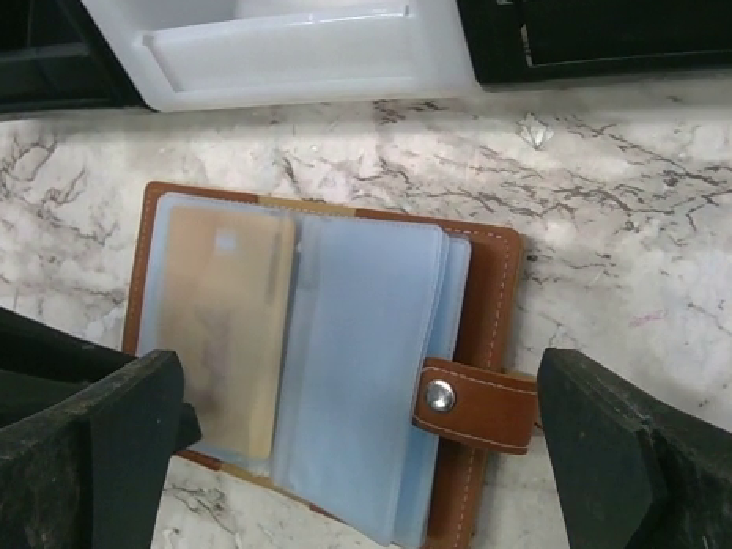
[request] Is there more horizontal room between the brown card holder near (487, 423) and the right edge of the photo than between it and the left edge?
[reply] no
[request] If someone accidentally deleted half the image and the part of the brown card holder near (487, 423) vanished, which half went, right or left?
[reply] right
